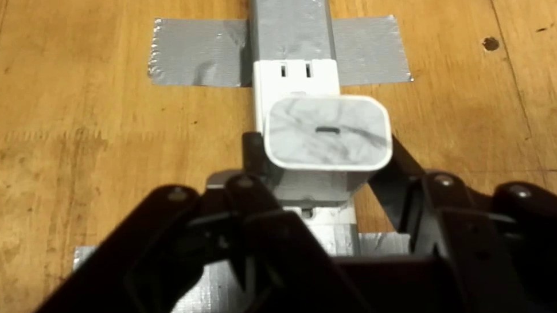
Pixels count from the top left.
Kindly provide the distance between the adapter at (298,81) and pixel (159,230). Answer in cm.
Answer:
roughly 13.7 centimetres
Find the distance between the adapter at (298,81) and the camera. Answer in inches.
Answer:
roughly 8.6 inches
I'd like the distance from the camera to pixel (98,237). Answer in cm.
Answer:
roughly 21.3 centimetres
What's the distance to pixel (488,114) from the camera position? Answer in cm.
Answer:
roughly 24.8 centimetres
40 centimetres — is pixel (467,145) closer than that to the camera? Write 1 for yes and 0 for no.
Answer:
1
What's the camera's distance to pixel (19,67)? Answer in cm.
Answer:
roughly 24.5 centimetres
